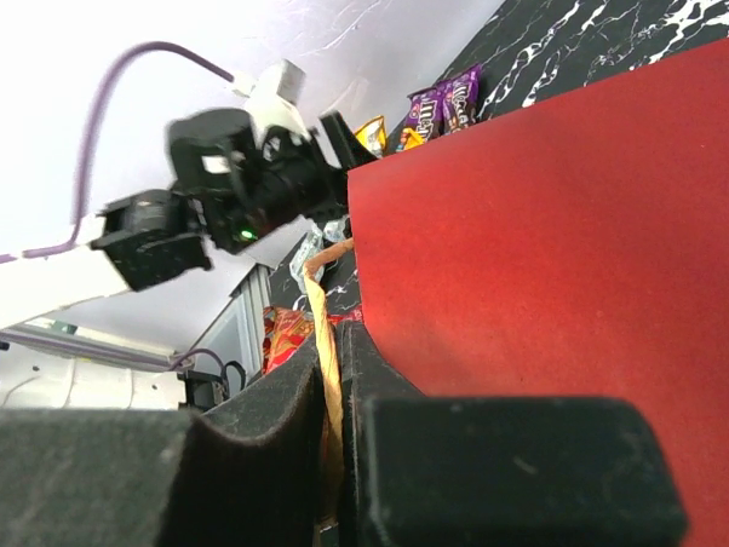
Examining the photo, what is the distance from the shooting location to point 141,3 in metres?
0.534

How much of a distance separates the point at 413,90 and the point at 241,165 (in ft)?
1.299

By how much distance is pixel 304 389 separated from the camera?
0.087 metres

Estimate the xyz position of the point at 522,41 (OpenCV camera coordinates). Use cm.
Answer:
(18.6, -27.4, 56.0)

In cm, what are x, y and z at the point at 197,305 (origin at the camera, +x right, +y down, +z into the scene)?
(-31.2, 6.0, 88.9)

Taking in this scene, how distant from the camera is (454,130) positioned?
0.566 meters

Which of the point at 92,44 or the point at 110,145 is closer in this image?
the point at 92,44

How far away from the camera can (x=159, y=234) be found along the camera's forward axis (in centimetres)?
38.3

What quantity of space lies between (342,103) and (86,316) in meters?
0.583

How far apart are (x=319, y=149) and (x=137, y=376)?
12.97 inches

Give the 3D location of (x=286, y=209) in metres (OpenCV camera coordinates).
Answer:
(-0.071, -0.057, 0.431)

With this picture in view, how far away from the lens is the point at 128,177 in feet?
2.209

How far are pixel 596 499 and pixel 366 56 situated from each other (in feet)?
2.242

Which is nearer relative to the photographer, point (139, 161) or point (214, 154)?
point (214, 154)

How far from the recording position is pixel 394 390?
0.087 m

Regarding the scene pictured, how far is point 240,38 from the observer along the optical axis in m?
0.586

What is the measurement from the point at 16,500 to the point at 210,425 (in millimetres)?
12

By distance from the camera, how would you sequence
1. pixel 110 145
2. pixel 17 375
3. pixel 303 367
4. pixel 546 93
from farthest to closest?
pixel 110 145 > pixel 546 93 > pixel 17 375 > pixel 303 367

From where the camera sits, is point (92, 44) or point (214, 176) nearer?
point (214, 176)

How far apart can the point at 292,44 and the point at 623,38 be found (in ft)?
1.242

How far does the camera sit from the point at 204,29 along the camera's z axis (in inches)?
22.39

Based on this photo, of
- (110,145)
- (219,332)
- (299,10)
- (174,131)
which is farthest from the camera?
(219,332)

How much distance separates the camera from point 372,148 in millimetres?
637
